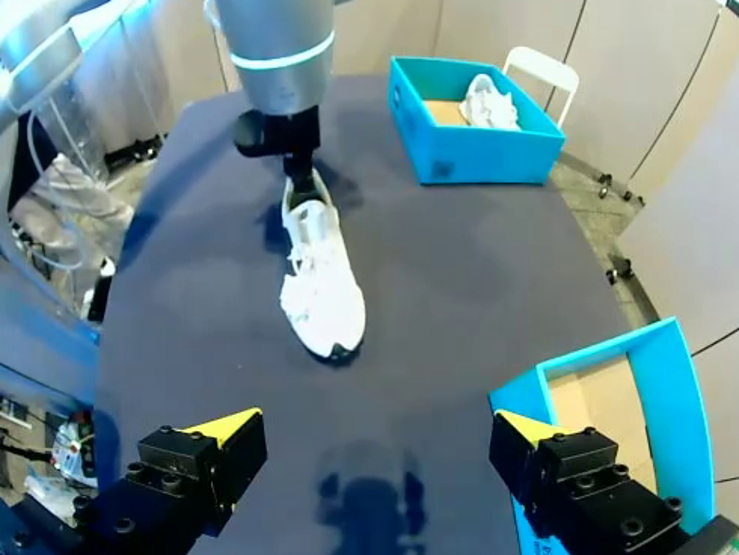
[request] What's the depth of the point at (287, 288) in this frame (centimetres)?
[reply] 41.6 centimetres
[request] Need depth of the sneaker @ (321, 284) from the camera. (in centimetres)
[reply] 39.8 centimetres
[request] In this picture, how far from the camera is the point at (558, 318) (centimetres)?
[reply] 46.3 centimetres
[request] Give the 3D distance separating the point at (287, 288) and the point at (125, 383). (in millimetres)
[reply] 330 millimetres
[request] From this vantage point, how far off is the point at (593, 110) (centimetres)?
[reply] 151.5 centimetres
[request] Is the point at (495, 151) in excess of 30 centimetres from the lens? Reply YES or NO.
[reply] YES
